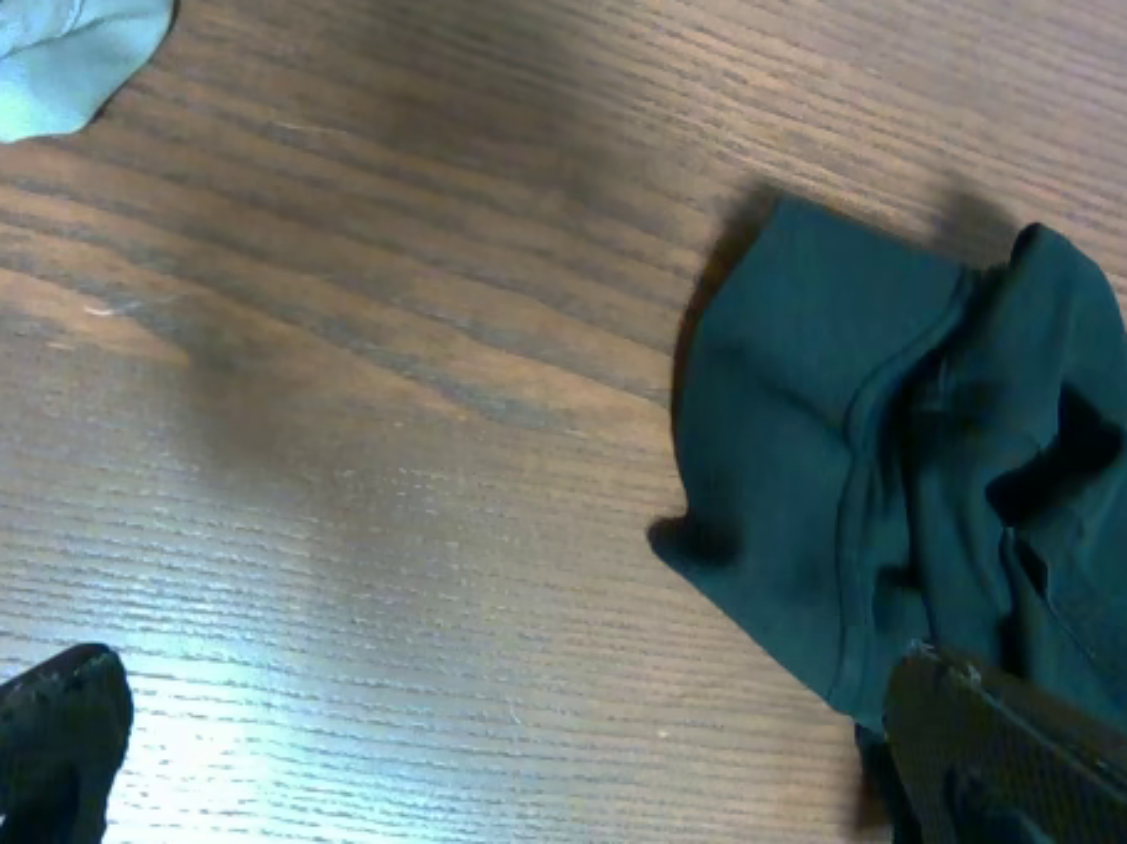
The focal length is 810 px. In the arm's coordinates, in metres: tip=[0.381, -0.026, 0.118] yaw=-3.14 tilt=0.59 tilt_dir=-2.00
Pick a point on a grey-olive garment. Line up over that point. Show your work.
Grey-olive garment: pixel (68, 35)
Spot straight below the gripper: (377, 553)
Gap right in the picture ≈ -0.081 m
Gap up in the picture ≈ 0.127 m
Picture right, in the arm's axes = (cos(yaw), sin(yaw)) = (cos(-3.14), sin(-3.14)) = (-1.000, -0.002)
Picture up, in the arm's axes = (-sin(yaw), cos(yaw)) = (0.002, -1.000)
Move = gap right × picture right + gap up × picture up = -0.081 × (-1.000, -0.002) + 0.127 × (0.002, -1.000) = (0.081, -0.127) m
New position = tip + move = (0.381, -0.026) + (0.081, -0.127) = (0.462, -0.153) m
Distance to move = √(0.081² + (-0.127)²) = 0.151 m
Lined up to begin with (within 0.02 m)? 0.151 ≥ 0.02, so no
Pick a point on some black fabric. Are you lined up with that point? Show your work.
Black fabric: pixel (969, 493)
Spot straight below the gripper: (377, 553)
Gap right in the picture ≈ 0.177 m
Gap up in the picture ≈ 0.018 m
Picture right, in the arm's axes = (cos(yaw), sin(yaw)) = (cos(-3.14), sin(-3.14)) = (-1.000, -0.002)
Picture up, in the arm's axes = (-sin(yaw), cos(yaw)) = (0.002, -1.000)
Move = gap right × picture right + gap up × picture up = 0.177 × (-1.000, -0.002) + 0.018 × (0.002, -1.000) = (-0.177, -0.018) m
New position = tip + move = (0.381, -0.026) + (-0.177, -0.018) = (0.204, -0.044) m
Distance to move = √((-0.177)² + (-0.018)²) = 0.178 m
Lined up (within 0.02 m)? 0.178 ≥ 0.02, so no
